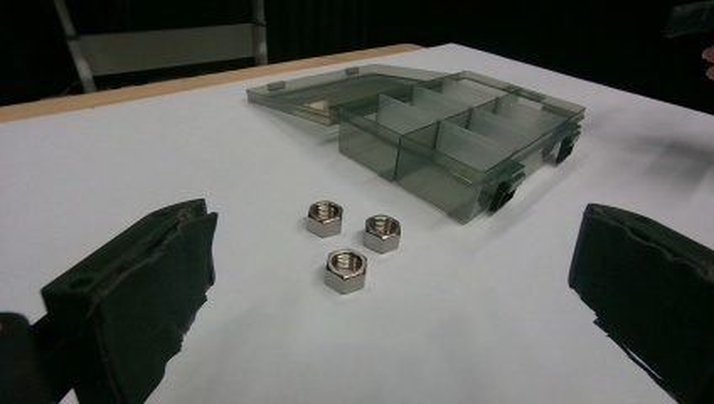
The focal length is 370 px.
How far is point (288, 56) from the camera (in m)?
2.604
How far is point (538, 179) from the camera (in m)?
0.305
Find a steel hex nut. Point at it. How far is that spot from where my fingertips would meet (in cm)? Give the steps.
Where the fingertips would meet: pixel (388, 226), depth: about 11.4 cm
Steel hex nut: pixel (325, 211), depth: about 23.2 cm
Forward = object depth - fingertip depth = 23.2 - 11.4 = 11.8 cm
Right of the fingertips: about -2.9 cm
Down from the fingertips: about -0.2 cm
Distance = sqrt(forward^2 + right^2 + down^2) = sqrt(11.8^2 + (-2.9)^2 + (-0.2)^2) = 12.2 cm
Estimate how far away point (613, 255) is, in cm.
7.7
